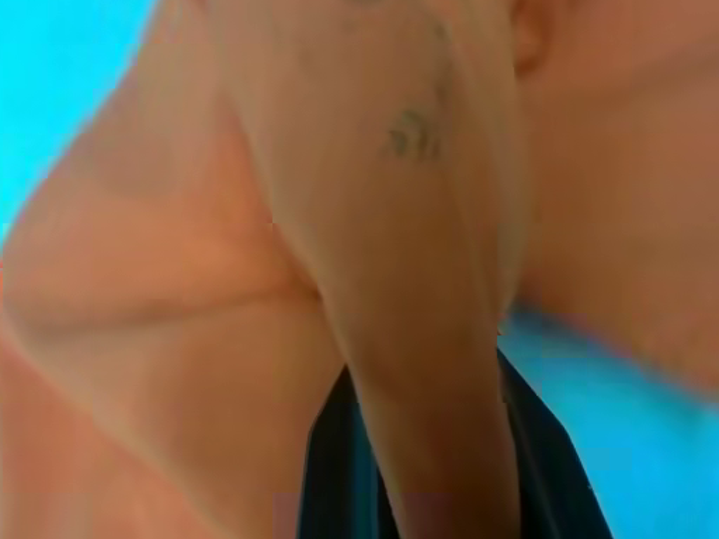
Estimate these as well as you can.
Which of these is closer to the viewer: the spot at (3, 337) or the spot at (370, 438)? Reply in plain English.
When the spot at (3, 337) and the spot at (370, 438) are compared by distance to the camera, the closer is the spot at (370, 438).
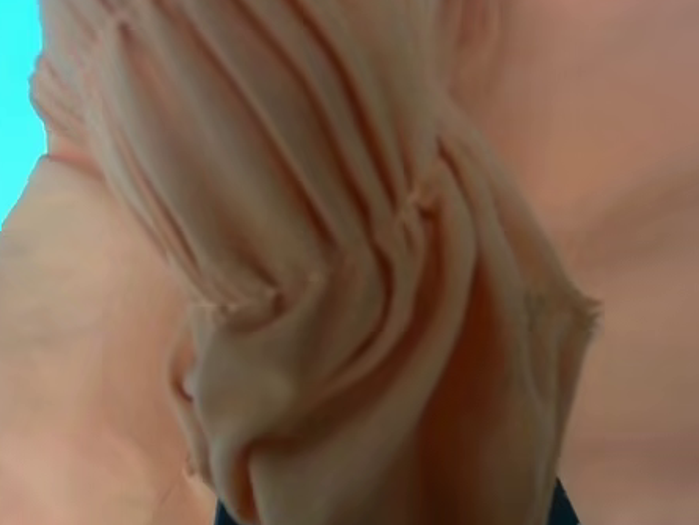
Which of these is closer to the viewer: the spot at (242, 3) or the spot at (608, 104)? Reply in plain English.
When the spot at (242, 3) and the spot at (608, 104) are compared by distance to the camera, the closer is the spot at (242, 3).
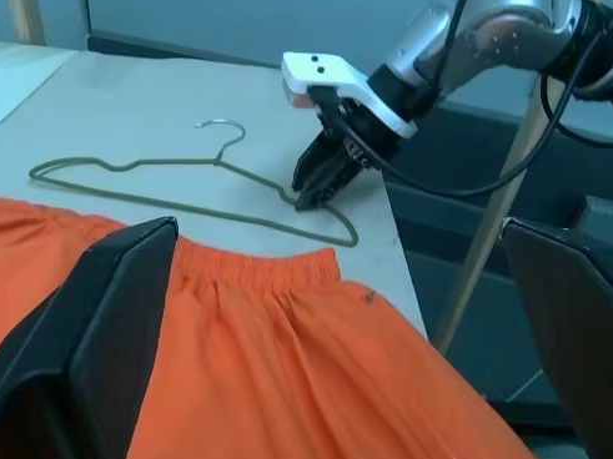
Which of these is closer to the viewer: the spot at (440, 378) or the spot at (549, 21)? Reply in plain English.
When the spot at (440, 378) and the spot at (549, 21) are compared by distance to the camera, the closer is the spot at (440, 378).
